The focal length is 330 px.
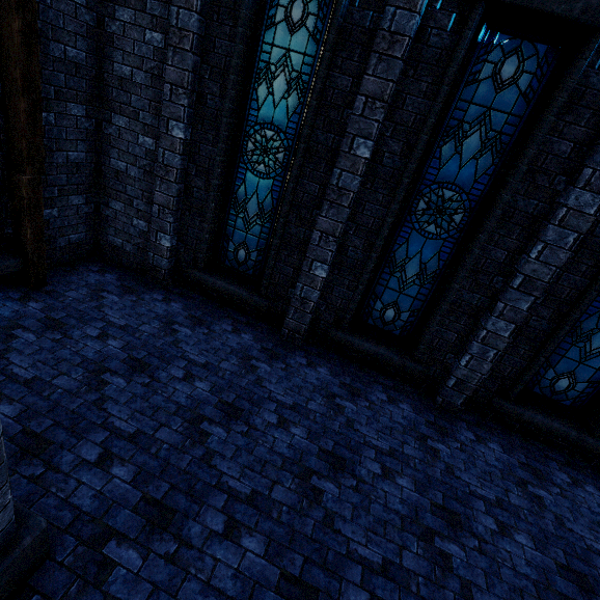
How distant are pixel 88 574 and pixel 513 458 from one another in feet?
18.9

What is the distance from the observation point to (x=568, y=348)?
5.40 meters

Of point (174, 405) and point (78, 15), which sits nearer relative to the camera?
point (174, 405)

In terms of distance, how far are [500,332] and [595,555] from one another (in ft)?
9.53

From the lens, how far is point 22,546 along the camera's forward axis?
2.31m

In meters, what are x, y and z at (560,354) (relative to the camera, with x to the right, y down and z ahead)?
(4.23, 0.88, 5.47)

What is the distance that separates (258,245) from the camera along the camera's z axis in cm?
628

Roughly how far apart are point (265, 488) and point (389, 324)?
3.56m

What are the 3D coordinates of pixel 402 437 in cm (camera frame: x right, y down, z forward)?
(153, 205, 501)

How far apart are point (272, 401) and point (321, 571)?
2.11 m

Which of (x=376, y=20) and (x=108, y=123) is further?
(x=108, y=123)

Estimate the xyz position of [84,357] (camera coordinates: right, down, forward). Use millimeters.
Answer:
(-2966, 789, 4546)

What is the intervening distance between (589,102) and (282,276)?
4779mm

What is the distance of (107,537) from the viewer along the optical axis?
2911mm

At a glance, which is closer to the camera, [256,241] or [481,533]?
[481,533]

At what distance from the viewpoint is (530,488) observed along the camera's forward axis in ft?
16.0

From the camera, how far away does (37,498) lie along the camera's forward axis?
9.84 ft

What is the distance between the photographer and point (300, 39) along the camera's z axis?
4.87 metres

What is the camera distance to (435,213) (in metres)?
5.22

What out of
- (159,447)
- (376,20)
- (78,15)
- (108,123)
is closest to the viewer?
(159,447)

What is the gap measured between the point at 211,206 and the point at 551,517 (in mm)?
6904

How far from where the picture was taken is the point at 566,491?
505 cm

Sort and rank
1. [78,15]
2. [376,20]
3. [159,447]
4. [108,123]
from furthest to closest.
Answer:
1. [108,123]
2. [78,15]
3. [376,20]
4. [159,447]
